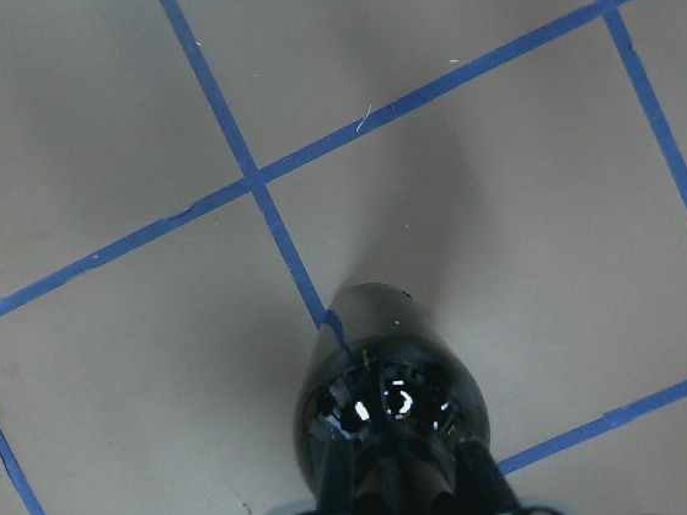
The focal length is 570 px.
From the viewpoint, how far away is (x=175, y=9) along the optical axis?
1.199 ft

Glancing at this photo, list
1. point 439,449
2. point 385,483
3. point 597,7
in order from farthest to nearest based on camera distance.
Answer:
1. point 597,7
2. point 439,449
3. point 385,483

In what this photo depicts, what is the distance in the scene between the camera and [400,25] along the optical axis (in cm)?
35.2

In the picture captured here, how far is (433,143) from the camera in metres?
0.356

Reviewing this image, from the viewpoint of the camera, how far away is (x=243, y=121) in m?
0.367

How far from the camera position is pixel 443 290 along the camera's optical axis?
1.190 feet

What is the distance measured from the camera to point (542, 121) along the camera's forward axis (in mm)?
347

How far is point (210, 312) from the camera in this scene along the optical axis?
38.0 cm

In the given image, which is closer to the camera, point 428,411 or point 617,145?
point 428,411

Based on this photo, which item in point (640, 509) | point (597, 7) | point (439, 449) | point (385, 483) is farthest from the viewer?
point (640, 509)

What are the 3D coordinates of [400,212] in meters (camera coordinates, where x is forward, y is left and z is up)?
(0.362, -0.036, 0.029)

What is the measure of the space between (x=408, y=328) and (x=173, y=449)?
0.777 ft

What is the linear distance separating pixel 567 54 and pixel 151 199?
0.278 meters

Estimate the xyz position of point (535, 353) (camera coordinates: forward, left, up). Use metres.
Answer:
(0.360, -0.123, -0.062)

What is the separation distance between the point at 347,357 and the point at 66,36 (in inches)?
12.06

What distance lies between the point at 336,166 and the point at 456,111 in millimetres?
83

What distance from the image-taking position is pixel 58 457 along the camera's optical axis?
40.0 centimetres

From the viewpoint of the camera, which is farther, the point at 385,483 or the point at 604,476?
the point at 604,476

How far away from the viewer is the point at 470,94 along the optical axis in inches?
13.81

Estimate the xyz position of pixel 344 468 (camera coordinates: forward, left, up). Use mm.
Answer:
(139, 0, -52)

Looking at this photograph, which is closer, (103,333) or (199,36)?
(199,36)

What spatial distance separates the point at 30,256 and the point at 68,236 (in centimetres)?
3.0

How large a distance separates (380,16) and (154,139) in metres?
0.164
